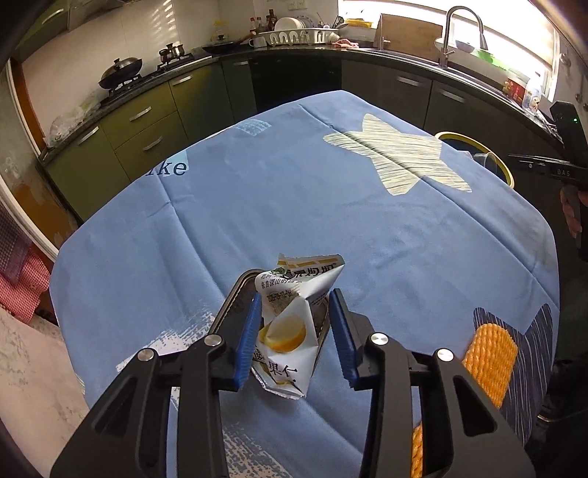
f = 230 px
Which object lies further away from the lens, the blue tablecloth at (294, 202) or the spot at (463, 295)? The blue tablecloth at (294, 202)
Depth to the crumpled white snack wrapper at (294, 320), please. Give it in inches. Roughly 4.2 in
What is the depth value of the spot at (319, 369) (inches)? Roughly 5.4 in
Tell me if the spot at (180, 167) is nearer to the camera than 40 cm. Yes
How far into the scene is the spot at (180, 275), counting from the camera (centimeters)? Roughly 18.9 cm
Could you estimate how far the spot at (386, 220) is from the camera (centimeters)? Roughly 21.0 cm
